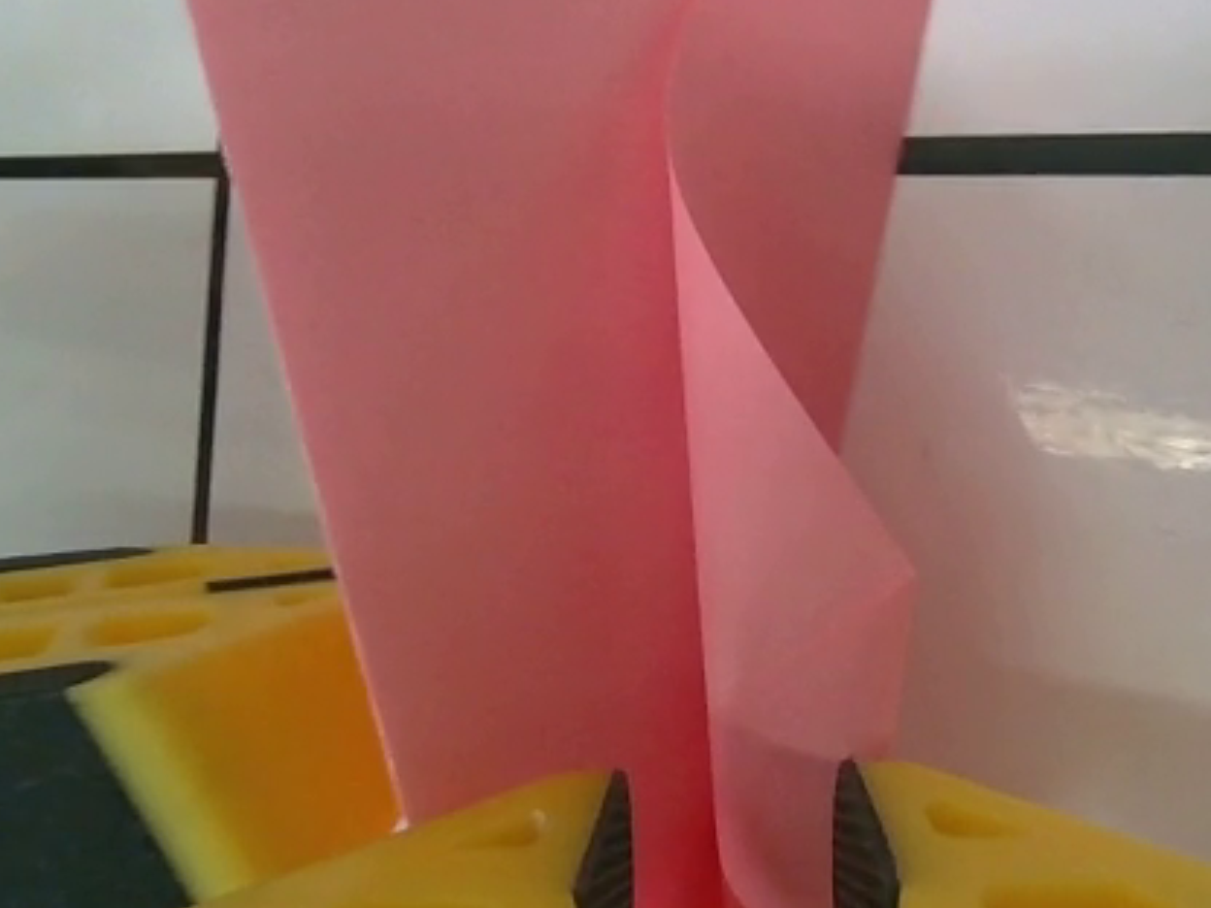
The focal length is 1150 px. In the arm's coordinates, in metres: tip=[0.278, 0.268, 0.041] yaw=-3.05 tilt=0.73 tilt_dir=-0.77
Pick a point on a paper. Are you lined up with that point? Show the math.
Paper: pixel (566, 56)
Going straight down, the gripper lands at: (825, 778)
Error right in the image ≈ -0.012 m
Error up in the image ≈ 0.064 m
Image right, in the arm's axes = (cos(yaw), sin(yaw)) = (cos(-3.05), sin(-3.05)) = (-0.996, -0.091)
Image up, in the arm's axes = (-sin(yaw), cos(yaw)) = (0.091, -0.996)
Move = error right · image right + error up · image up = -0.012 · (-0.996, -0.091) + 0.064 · (0.091, -0.996) = (0.018, -0.063) m
Goal = tip + move = (0.278, 0.268) + (0.018, -0.063) = (0.296, 0.205) m
Distance to move = √(0.018² + (-0.063)²) = 0.066 m
Lined up (within 0.02 m)? 0.066 ≥ 0.02, so no
